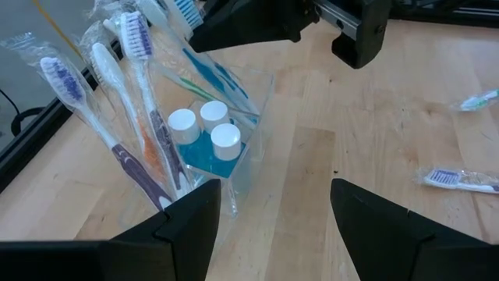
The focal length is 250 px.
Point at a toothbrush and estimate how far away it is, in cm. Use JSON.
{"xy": [65, 82], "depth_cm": 14.6}
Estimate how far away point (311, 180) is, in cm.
27.0
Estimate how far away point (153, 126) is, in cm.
17.7
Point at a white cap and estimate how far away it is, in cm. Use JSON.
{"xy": [226, 133], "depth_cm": 19.2}
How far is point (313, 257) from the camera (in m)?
0.23
